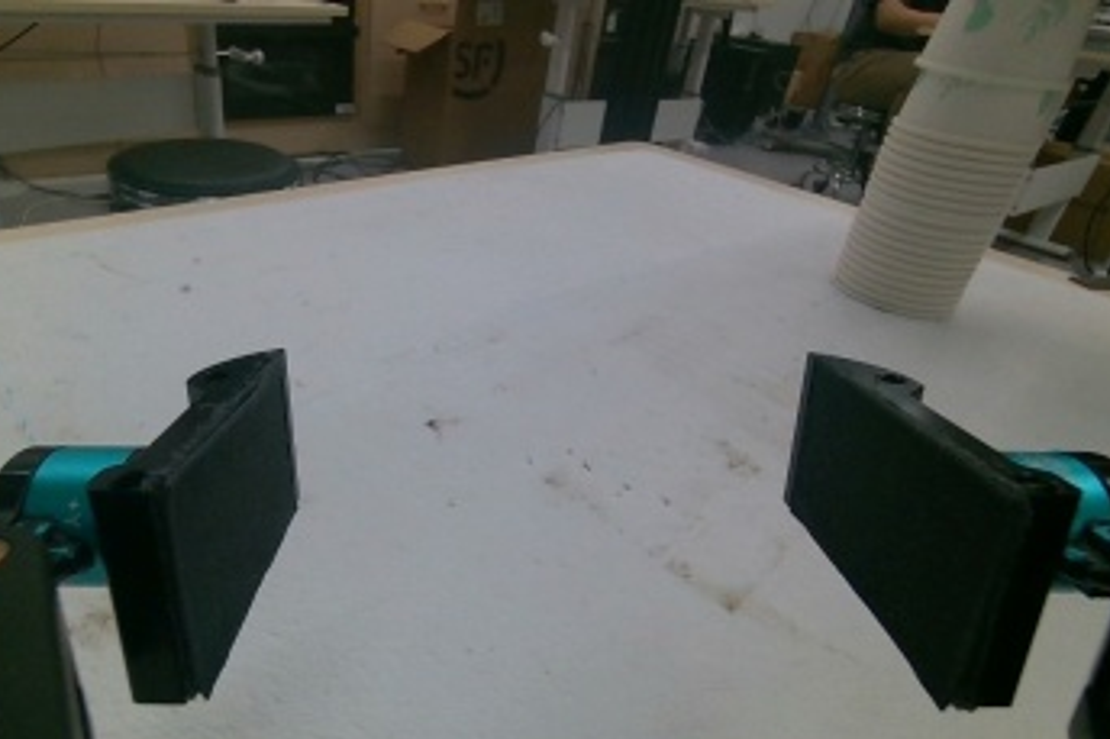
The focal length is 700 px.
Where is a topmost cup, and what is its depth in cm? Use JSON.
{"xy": [1005, 40], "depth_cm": 34.2}
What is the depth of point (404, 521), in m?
0.220
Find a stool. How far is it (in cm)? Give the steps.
Position in the image: (166, 172)
Edges: (112, 180), (285, 156)
Size in pixels = √((285 − 112)² + (180 − 156)²) = 175 px
Physical size ≈ 28.8 cm
Distance = focal length × physical size ÷ size in pixels = 700 × 28.8 ÷ 175 = 115.2 cm
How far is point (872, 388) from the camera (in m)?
0.090
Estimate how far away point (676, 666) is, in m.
0.185
